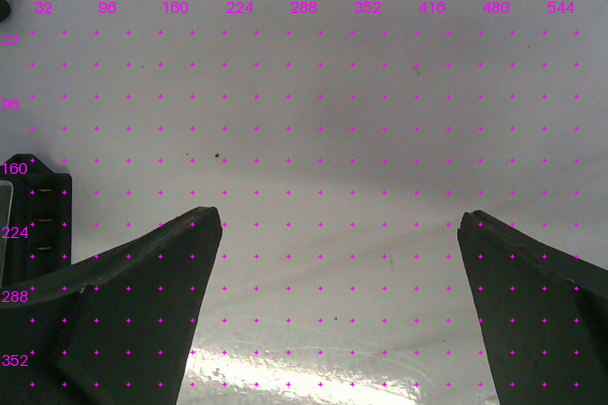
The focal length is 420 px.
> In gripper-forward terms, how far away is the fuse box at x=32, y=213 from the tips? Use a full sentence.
Along the gripper's pointing direction, the fuse box at x=32, y=213 lies ahead of the fingertips by 0.036 metres.
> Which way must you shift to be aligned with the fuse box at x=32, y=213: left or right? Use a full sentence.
To line up with the fuse box at x=32, y=213, the gripper must shift left.
